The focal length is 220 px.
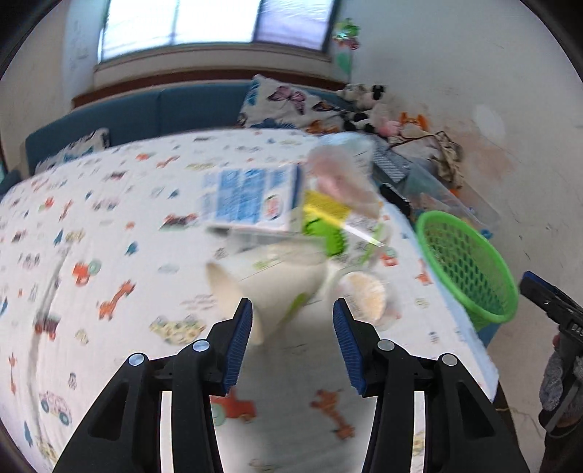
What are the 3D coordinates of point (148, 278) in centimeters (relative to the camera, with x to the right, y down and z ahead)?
(-14.4, 3.2, 19.4)

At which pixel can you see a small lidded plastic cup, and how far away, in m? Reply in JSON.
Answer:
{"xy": [364, 295], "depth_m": 0.201}

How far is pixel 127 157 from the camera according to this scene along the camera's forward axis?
35.1 cm

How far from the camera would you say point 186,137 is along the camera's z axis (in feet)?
1.439

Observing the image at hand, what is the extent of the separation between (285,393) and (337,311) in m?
0.097

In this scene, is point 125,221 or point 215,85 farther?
point 215,85

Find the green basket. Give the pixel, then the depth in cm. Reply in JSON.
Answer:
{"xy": [470, 266], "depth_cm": 40.4}

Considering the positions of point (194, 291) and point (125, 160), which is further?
point (125, 160)

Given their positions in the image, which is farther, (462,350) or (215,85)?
(215,85)

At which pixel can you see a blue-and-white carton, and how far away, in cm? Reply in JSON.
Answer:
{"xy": [251, 198], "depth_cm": 20.1}

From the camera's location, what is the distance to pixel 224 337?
85mm

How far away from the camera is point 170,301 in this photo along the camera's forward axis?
0.607 feet

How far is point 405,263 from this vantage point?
0.888 ft

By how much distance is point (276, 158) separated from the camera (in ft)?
1.359

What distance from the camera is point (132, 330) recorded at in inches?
6.09

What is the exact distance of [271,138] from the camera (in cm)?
48.5

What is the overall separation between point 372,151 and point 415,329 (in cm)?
19.3

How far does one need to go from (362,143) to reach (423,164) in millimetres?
876

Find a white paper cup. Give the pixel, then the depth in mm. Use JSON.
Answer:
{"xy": [270, 280], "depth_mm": 154}

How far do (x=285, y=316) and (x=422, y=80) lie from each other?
140.8 cm

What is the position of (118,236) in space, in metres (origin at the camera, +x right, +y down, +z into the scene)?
(-0.215, -0.014, 0.220)
